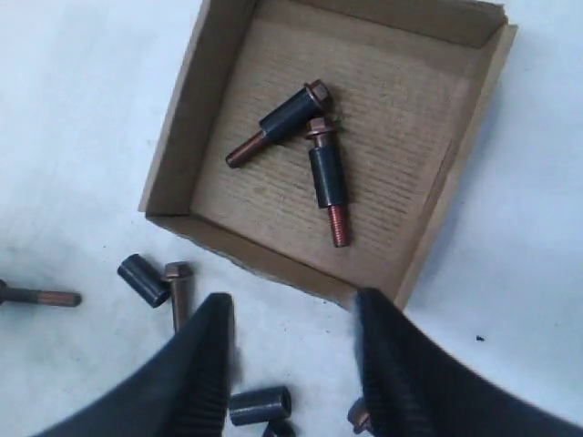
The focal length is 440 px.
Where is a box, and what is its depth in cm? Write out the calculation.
Pixel: (410, 67)
Edge pixels: (182, 67), (462, 170)
Apparent size = √((462 − 182)² + (170 − 67)²) = 298 px
Real size ≈ 15.6 cm
Distance = focal length × real size / apparent size = 440 × 15.6 / 298 = 23.0 cm
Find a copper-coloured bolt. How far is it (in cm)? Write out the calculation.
Pixel: (311, 102)
Edge pixels: (232, 167), (326, 88)
Apparent size = √((326 − 232)² + (167 − 88)²) = 123 px
Real size ≈ 7.4 cm
Distance = focal length × real size / apparent size = 440 × 7.4 / 123 = 26.5 cm
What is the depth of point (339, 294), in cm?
24.0
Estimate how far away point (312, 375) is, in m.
0.269
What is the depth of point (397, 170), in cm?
25.6
